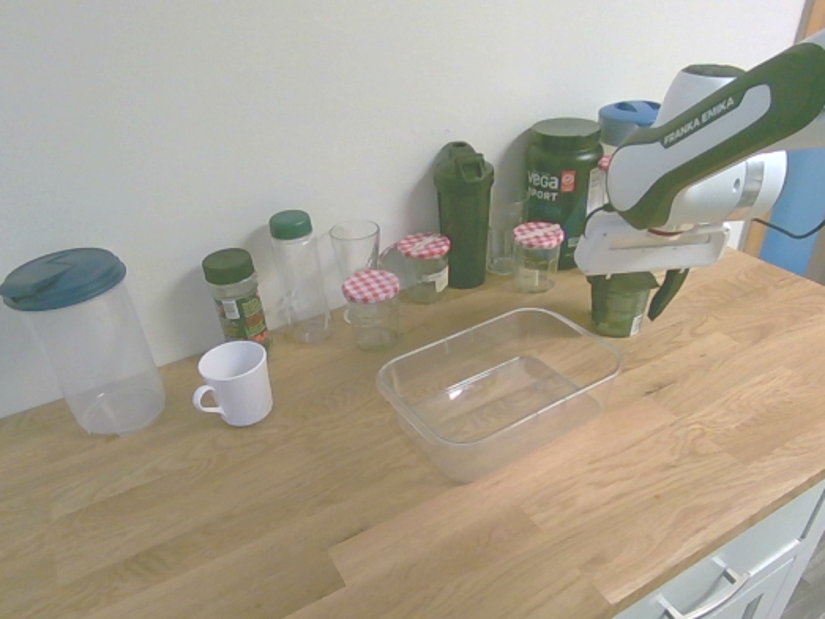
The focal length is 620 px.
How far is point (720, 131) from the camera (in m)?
0.508
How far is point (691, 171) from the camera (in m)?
0.544
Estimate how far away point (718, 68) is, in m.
0.644
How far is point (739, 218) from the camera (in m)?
0.643
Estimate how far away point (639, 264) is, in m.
0.808
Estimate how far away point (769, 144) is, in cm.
48.3
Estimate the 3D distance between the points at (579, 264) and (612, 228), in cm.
6.1
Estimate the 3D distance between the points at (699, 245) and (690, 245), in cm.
1.4
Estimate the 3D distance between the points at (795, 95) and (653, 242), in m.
0.347
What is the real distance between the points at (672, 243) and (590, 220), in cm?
12.0
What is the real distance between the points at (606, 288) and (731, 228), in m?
0.165
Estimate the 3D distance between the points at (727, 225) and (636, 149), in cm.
24.8
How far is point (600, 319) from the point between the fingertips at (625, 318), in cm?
4.8
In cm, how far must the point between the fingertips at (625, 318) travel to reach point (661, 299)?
5.5
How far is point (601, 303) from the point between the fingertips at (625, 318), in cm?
6.5
